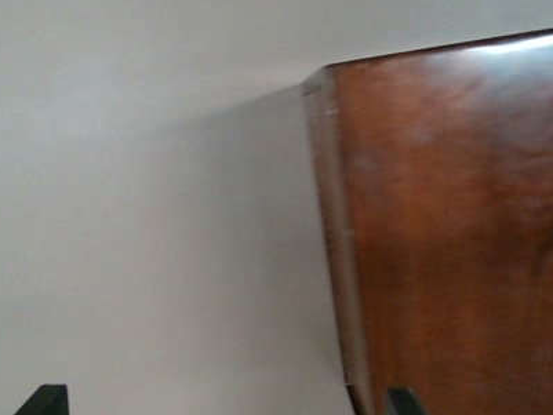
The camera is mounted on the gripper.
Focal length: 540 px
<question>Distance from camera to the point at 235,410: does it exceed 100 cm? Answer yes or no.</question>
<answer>no</answer>
